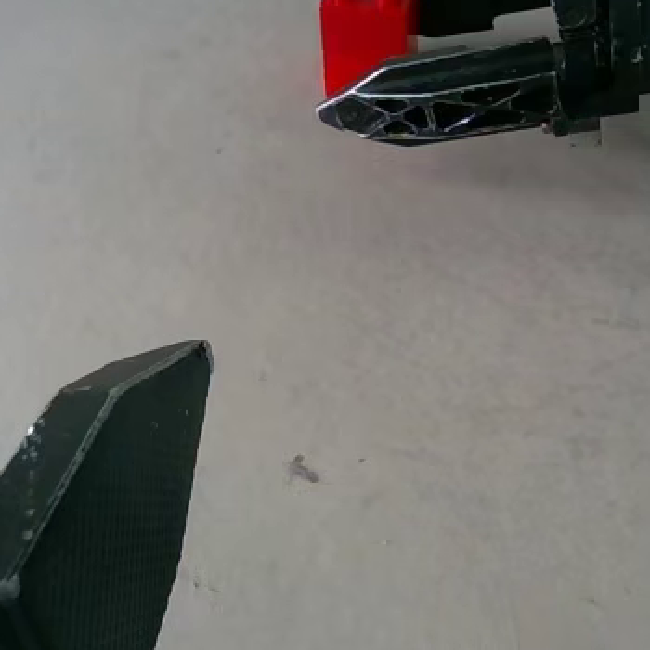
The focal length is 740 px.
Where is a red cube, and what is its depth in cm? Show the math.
Location: (363, 12)
Opposite edges: (320, 27), (413, 27)
Size in pixels = 413 - 320 = 93 px
Actual size: about 2.9 cm
Distance = focal length * actual size / size in pixels = 740 * 2.9 / 93 = 23.1 cm
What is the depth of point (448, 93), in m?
0.21
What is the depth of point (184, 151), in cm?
26.8
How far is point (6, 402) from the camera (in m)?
0.20
